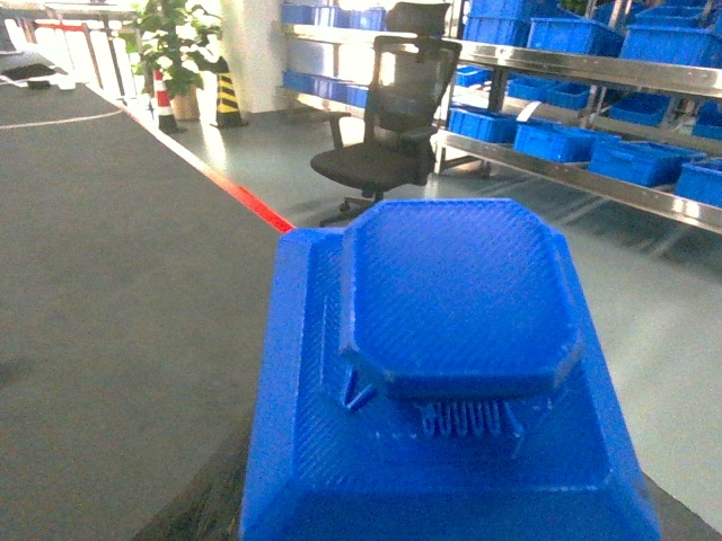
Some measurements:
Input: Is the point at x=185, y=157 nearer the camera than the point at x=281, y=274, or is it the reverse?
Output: the point at x=281, y=274
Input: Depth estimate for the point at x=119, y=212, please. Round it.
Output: approx. 31 in
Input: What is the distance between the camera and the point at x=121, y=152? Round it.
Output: approx. 41 in
